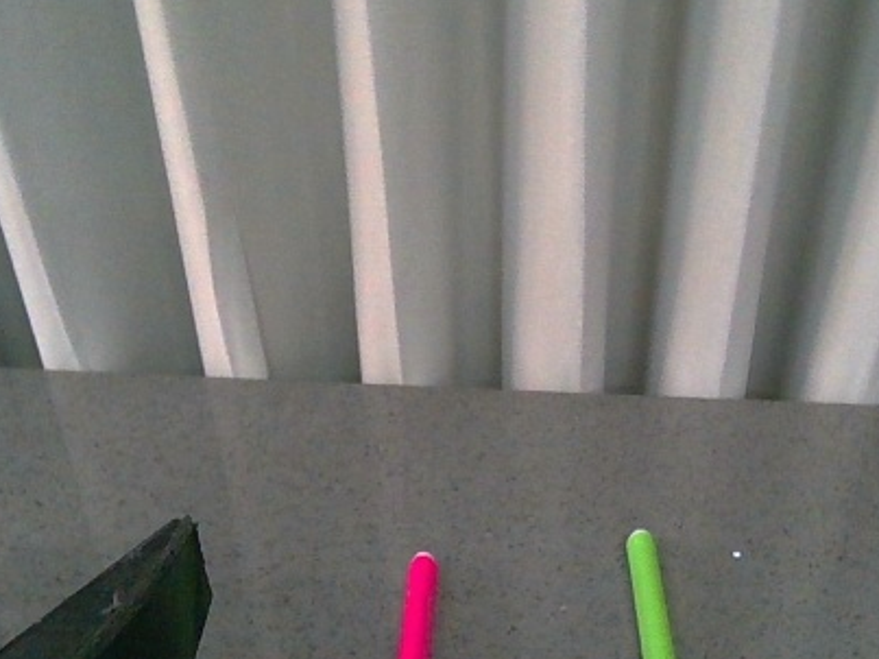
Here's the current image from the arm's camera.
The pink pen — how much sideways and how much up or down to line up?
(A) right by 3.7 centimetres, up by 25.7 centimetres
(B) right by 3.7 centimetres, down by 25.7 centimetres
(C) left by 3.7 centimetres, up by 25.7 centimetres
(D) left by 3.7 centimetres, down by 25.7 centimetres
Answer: D
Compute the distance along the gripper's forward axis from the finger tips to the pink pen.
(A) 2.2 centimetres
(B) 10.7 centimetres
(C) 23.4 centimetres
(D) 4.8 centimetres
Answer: C
